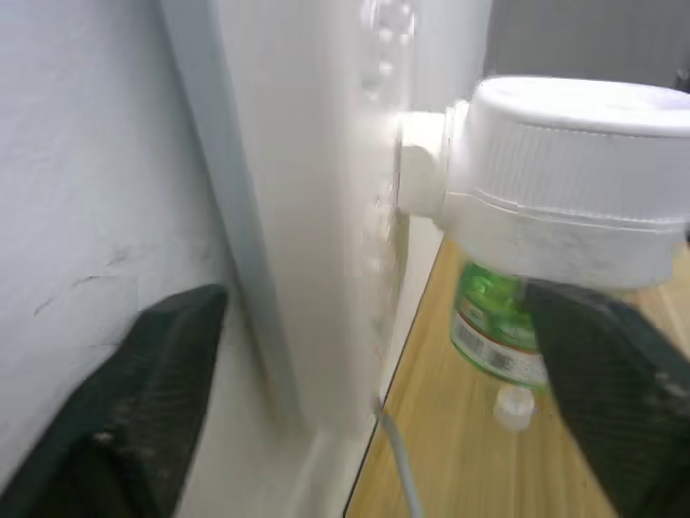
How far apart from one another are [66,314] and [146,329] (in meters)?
0.014

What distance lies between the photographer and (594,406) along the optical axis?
73 mm

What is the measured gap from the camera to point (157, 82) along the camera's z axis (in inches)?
2.82

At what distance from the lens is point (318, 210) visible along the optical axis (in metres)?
0.082

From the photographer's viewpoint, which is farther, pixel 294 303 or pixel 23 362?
pixel 294 303

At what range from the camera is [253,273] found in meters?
0.094

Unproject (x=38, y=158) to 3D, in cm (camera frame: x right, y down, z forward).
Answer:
(-4.4, -1.5, 6.0)

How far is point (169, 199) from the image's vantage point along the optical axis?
8.0 centimetres

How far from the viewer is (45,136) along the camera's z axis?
0.197 feet

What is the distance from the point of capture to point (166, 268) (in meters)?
0.083

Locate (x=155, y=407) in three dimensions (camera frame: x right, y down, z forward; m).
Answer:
(-0.028, 0.022, 0.063)

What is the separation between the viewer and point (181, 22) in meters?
0.068

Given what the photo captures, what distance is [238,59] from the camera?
68mm

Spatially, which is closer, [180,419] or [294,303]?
[180,419]

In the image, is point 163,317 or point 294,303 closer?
point 163,317

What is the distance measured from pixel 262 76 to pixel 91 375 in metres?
0.053

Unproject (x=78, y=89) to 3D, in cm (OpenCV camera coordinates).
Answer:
(-4.0, -2.6, 6.3)

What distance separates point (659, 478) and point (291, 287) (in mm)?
71

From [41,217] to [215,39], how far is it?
38mm

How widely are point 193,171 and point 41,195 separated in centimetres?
2.6

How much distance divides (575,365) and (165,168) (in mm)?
84
